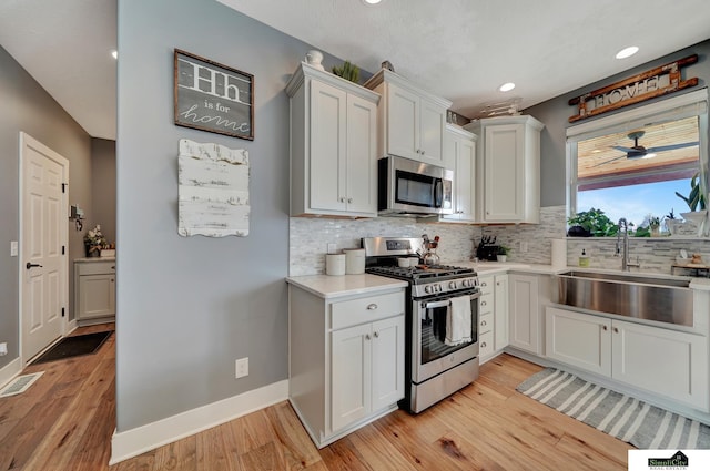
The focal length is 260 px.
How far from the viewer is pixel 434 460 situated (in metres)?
1.48

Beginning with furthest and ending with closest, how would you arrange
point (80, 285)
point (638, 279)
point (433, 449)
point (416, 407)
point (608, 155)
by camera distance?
point (80, 285), point (608, 155), point (638, 279), point (416, 407), point (433, 449)

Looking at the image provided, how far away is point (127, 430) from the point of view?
1498 mm

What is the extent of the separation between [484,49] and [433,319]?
230 cm

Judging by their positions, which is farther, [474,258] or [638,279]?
[474,258]

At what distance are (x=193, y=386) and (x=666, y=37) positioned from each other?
14.4 ft

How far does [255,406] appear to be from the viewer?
190 centimetres

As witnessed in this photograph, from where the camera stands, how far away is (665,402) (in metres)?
1.92

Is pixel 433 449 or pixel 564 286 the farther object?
pixel 564 286

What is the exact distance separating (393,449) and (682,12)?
11.8ft

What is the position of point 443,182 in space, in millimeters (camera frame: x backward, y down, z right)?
(-2549, -520, 861)

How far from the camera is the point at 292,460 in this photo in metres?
1.48

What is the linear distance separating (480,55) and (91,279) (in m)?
5.46

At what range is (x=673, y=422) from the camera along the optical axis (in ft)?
5.84

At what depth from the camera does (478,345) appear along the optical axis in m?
2.29

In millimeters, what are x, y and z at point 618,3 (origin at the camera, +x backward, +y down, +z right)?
(-1788, -1587, 1804)

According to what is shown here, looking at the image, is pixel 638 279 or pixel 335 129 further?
pixel 638 279

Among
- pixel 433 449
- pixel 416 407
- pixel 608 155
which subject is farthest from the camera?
pixel 608 155

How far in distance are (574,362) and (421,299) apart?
1711 mm

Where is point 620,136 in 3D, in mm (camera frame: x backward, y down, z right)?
(-2701, -1021, 2748)

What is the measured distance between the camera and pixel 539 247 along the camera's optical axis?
315cm

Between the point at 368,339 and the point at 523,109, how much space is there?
3481mm

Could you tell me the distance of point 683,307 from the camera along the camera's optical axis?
1809 millimetres
